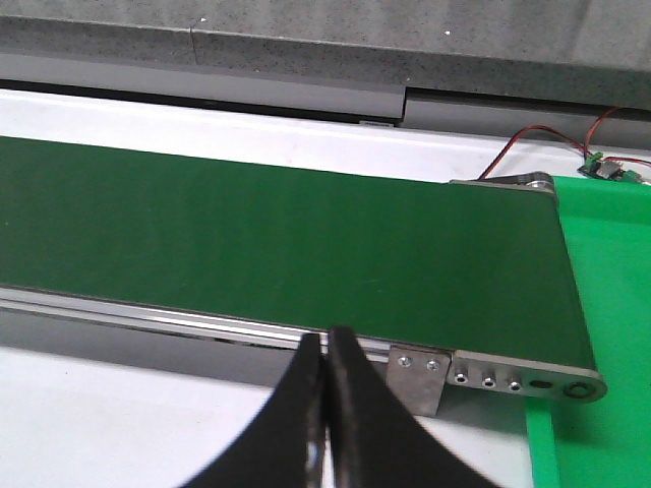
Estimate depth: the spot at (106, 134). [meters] The depth is 0.540 m.
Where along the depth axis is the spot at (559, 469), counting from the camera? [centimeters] 29.4 cm or so.
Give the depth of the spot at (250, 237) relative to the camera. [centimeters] 34.2 cm or so.
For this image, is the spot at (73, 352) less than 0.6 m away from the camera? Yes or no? yes
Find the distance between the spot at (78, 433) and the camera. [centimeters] That's 32.5 cm.
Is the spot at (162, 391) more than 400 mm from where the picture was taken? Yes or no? no
